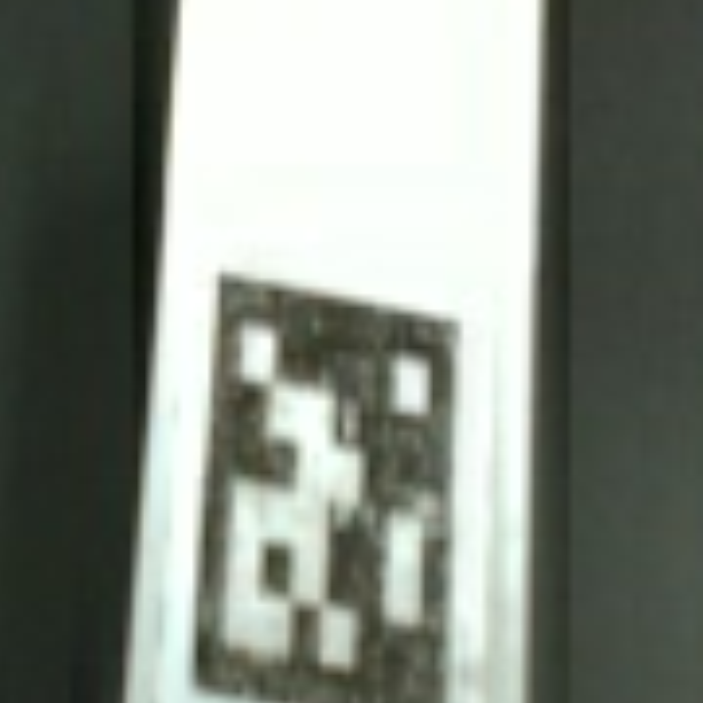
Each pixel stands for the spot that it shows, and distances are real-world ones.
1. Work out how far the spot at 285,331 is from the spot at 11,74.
0.050 meters
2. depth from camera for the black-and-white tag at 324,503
0.097 meters
